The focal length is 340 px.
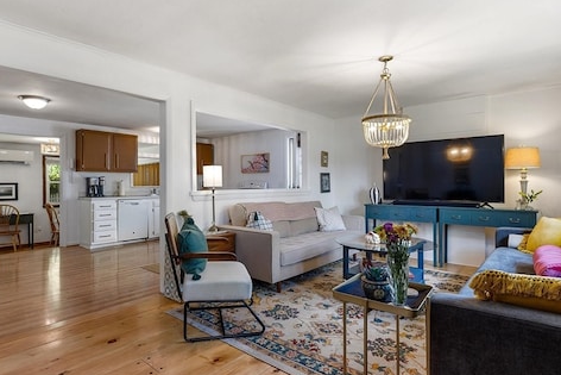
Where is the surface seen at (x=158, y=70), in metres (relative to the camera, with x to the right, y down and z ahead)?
(-1.25, -1.19, 3.32)

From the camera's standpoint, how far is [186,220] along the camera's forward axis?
3123mm

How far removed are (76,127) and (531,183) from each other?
23.7 ft

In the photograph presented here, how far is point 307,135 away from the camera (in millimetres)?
5588

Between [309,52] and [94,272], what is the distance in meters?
3.81

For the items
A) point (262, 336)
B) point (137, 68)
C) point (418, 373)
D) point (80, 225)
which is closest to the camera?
point (418, 373)

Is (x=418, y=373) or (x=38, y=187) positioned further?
(x=38, y=187)

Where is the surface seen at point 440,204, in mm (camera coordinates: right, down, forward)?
(2213, 228, 4880)

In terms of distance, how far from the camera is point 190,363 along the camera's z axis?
216 cm

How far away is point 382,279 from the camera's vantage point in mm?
1698

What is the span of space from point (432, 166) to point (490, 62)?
172 cm

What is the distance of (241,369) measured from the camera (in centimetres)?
212

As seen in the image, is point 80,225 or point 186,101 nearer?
point 186,101

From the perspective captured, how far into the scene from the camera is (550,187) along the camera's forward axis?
442cm

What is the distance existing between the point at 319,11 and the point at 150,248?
505 centimetres

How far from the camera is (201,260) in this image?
8.61 feet

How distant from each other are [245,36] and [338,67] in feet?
3.82

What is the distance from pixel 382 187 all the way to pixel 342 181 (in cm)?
73

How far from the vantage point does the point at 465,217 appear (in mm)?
4504

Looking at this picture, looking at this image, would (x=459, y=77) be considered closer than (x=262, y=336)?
No

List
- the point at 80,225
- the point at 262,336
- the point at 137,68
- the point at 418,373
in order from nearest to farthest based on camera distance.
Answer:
the point at 418,373, the point at 262,336, the point at 137,68, the point at 80,225

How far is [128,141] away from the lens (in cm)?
656

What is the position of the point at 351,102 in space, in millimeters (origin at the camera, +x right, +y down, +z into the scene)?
(1019, -1246, 5013)
